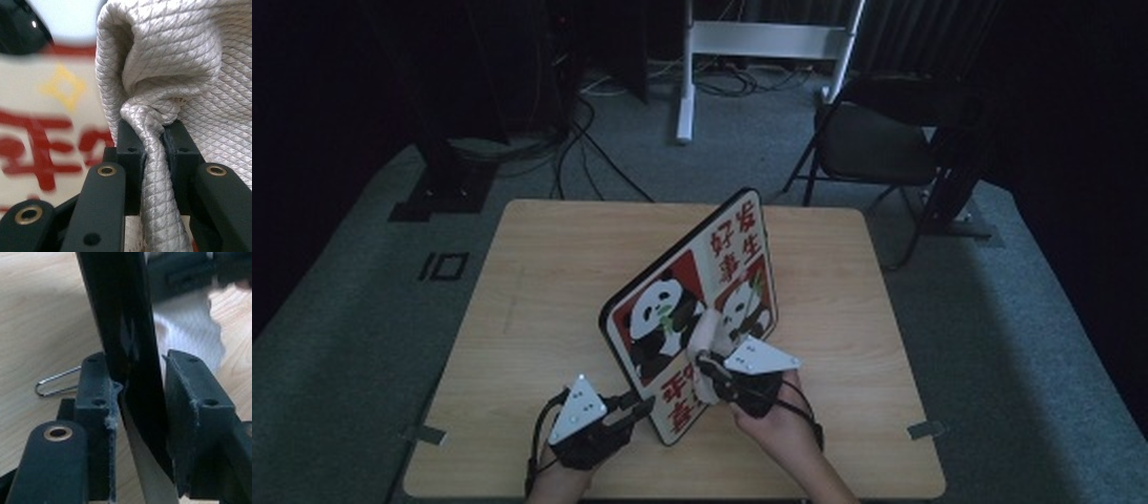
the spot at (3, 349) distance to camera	11.8 inches.
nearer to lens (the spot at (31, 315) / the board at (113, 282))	The board at (113, 282).
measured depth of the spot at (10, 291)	14.8 inches.
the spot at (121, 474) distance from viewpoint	8.8 inches.
